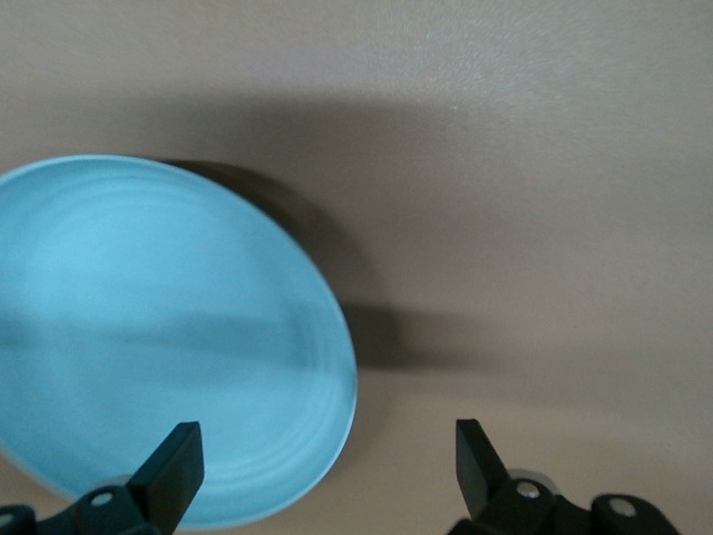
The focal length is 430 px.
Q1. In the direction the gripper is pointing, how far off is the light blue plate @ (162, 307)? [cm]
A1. 4.7 cm

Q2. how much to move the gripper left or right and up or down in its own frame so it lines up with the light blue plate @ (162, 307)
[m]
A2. Left: 0.083 m / up: 0.036 m

